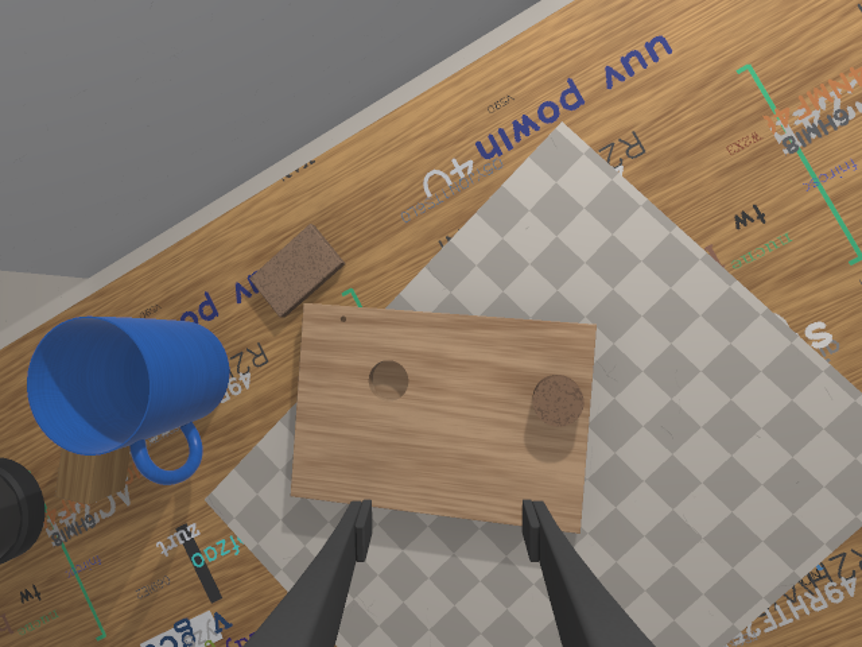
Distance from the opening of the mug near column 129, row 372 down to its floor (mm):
105 mm
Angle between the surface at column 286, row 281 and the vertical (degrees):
90°
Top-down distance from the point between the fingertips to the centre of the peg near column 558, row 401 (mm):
42 mm
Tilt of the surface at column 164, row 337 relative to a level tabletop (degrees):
88°
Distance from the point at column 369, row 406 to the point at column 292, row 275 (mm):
119 mm
